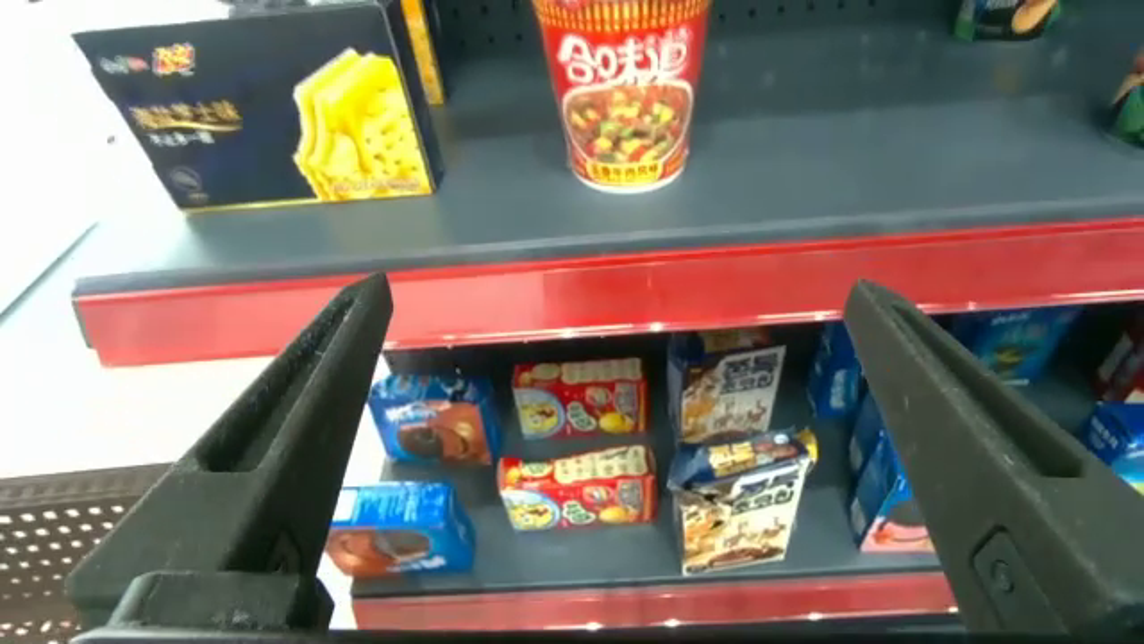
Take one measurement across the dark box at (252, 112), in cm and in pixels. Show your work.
Actual size ≈ 15.8 cm
Opposite edges: (128, 126), (422, 94)
Size in pixels = √((422 - 128)² + (126 - 94)²) = 296 px
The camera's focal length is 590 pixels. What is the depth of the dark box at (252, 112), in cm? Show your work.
Depth = focal length · actual size / size in pixels = 590 · 15.8 / 296 = 31.5 cm
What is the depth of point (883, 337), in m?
0.109
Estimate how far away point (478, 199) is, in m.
0.326
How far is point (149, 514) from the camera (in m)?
0.070
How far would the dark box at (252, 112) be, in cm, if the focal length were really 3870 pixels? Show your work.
Depth = focal length · actual size / size in pixels = 3870 · 15.8 / 296 = 206.6 cm
